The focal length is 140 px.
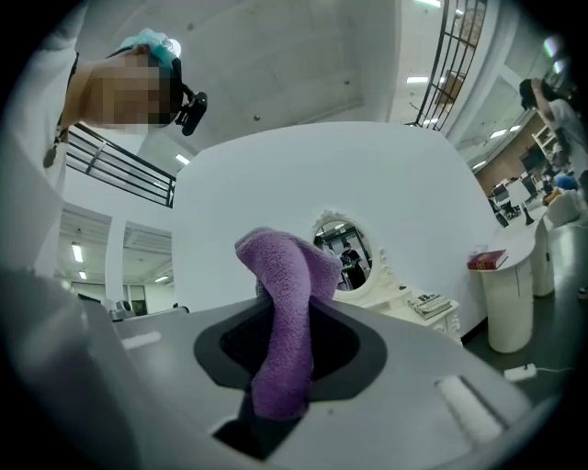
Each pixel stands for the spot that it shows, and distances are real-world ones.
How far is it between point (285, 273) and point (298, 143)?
1676 millimetres

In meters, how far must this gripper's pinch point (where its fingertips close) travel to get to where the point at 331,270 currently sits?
0.04

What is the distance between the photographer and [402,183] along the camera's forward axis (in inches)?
39.23

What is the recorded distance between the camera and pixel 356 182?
1.12 meters

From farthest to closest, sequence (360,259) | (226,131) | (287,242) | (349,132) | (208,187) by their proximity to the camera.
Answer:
(226,131), (208,187), (349,132), (360,259), (287,242)

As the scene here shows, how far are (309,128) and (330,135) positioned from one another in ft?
0.99

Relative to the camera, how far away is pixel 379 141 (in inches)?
45.03

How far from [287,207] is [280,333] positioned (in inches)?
47.75

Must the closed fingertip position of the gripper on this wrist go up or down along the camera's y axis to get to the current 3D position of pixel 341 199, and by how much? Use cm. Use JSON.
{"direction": "up", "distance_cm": 31.9}

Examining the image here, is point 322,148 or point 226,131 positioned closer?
point 322,148

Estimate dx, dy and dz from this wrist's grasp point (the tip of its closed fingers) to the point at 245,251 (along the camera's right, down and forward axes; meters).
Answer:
(-0.034, -0.036, 0.007)

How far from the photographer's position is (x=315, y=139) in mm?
1373

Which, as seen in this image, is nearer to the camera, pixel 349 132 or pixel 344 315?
pixel 344 315

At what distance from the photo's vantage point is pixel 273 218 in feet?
4.22

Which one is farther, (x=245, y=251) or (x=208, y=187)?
(x=208, y=187)

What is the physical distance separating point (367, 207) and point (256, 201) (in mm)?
1055

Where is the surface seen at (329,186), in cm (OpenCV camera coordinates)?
(31.7, -39.5, 118.6)

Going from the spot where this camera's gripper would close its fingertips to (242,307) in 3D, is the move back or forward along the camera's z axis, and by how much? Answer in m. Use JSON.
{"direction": "back", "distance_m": 0.030}

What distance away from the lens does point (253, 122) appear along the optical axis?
3470mm

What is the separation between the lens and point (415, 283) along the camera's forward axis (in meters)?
0.80

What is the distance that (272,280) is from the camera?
0.10m

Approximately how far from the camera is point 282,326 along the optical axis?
86mm

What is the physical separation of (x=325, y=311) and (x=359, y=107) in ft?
18.27

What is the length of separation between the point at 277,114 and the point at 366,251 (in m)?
4.48

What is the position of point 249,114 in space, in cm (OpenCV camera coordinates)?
(-129.5, -341.4, 324.4)

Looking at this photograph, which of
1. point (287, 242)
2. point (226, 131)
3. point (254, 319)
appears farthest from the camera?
point (226, 131)

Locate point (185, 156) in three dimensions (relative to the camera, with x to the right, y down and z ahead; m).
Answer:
(-2.925, -2.009, 2.904)
